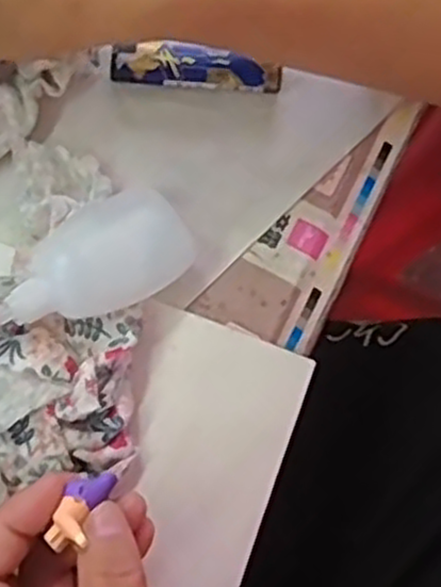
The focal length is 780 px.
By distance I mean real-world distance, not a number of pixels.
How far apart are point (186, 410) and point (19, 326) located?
0.078 m

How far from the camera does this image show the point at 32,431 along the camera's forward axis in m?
0.312

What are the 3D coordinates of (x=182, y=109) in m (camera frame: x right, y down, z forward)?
(-0.018, -0.087, 0.364)

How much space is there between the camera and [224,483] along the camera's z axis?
338 mm

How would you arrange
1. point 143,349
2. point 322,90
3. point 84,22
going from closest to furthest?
point 84,22, point 143,349, point 322,90

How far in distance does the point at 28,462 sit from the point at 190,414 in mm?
70

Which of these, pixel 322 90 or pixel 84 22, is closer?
pixel 84 22

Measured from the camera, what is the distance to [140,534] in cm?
28.9

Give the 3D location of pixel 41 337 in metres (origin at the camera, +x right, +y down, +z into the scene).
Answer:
(-0.074, 0.018, 0.319)

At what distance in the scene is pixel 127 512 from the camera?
0.287m

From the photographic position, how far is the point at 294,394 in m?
0.346

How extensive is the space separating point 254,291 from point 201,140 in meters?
0.074

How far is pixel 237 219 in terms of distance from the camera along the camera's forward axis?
0.356 m

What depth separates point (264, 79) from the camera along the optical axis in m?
0.365

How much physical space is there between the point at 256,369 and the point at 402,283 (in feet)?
2.065

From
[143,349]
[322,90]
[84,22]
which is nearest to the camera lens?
[84,22]

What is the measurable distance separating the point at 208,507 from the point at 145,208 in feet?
0.416

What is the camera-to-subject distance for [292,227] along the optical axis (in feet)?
1.181

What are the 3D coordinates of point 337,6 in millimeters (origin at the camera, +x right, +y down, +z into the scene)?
(45, -113, 308)

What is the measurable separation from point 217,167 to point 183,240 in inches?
1.75

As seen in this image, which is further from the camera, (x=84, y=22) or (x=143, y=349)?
(x=143, y=349)

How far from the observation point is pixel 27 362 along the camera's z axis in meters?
0.312
